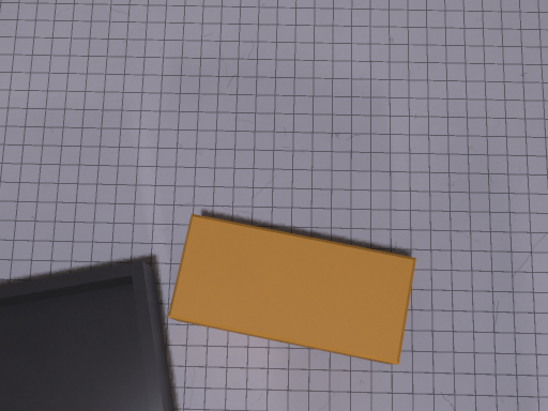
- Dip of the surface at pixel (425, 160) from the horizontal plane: 0°
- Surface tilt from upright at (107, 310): 90°
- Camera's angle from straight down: 12°
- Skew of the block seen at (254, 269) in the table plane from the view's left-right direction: 11°
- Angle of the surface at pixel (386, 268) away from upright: 90°
